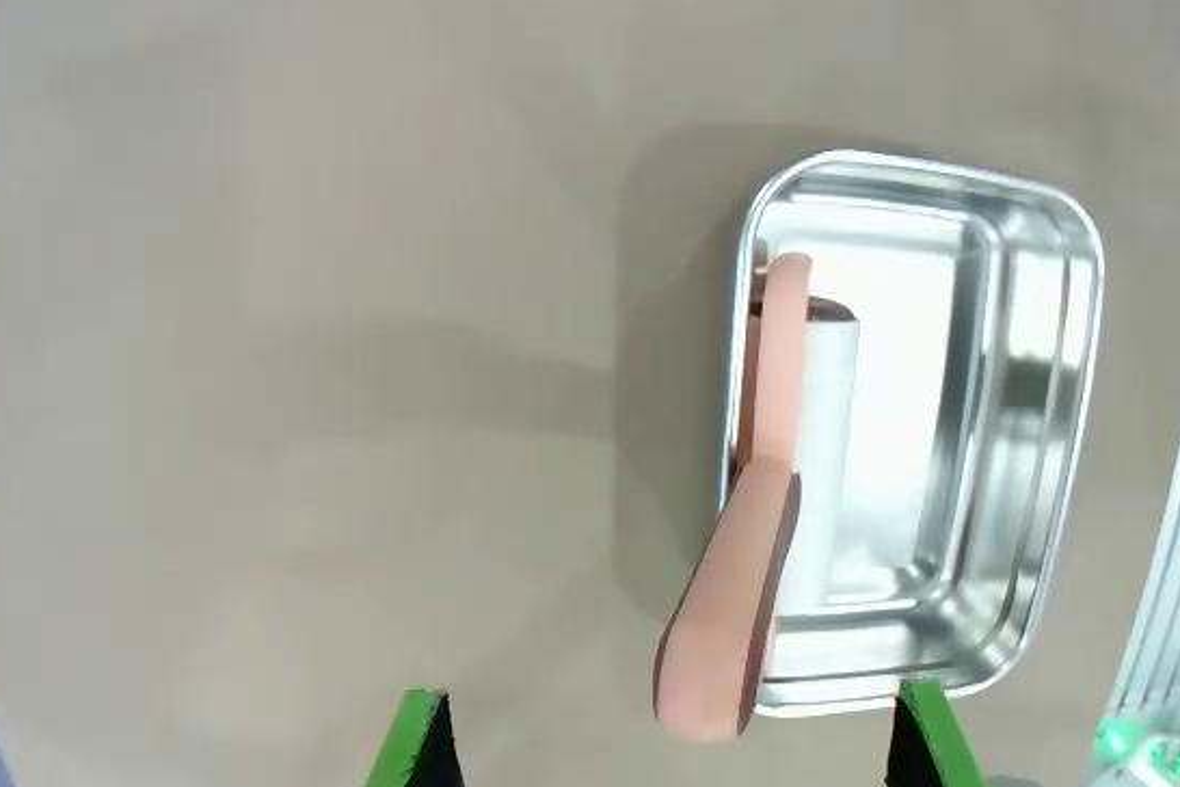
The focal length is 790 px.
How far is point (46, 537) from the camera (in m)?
0.256
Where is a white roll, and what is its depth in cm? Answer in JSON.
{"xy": [833, 329], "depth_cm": 23.2}
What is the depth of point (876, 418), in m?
0.294
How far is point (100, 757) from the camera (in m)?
0.294
